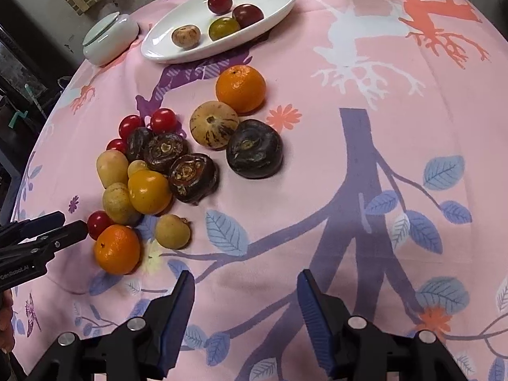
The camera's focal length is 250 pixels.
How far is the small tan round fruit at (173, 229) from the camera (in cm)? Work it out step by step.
Physical span ≈ 2.6 cm
Endpoints: (167, 248), (178, 216)
Apparent span = √((178 − 167)² + (248 − 216)²) = 34 px
Distance from the camera = focal length × physical span / apparent span = 250 × 2.6 / 34 = 19.1 cm
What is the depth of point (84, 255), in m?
0.236
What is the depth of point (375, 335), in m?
0.067
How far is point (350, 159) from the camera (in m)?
0.173
